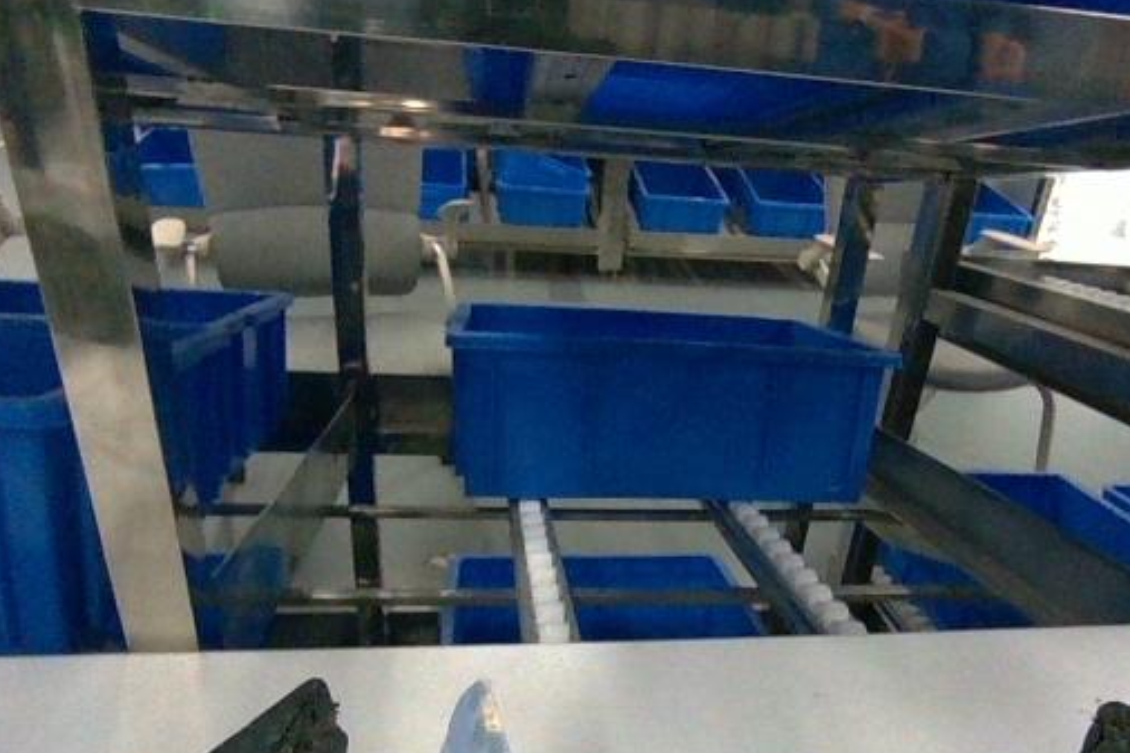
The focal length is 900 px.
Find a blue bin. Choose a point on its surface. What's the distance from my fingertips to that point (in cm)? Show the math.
Where the fingertips would meet: pixel (718, 712), depth ≈ 10.1 cm
Blue bin: pixel (579, 403), depth ≈ 91.3 cm
Ahead = object depth - fingertip depth = 91.3 - 10.1 = 81.2 cm
Right of the fingertips ≈ -7.0 cm
Down from the fingertips ≈ -13.2 cm
Distance = √(ahead² + right² + down²) = √(81.2² + (-7.0)² + (-13.2)²) = 82.6 cm
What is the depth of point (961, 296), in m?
1.109
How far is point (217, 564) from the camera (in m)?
0.575
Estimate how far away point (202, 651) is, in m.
0.497
